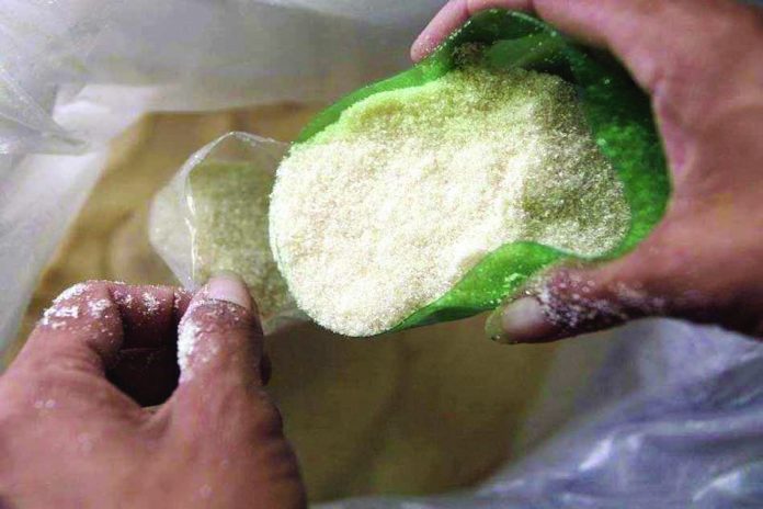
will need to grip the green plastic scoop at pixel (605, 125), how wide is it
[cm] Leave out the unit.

8.9

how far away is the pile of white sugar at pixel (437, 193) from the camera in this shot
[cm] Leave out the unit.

37.8

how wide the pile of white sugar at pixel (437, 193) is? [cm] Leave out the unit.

6.5

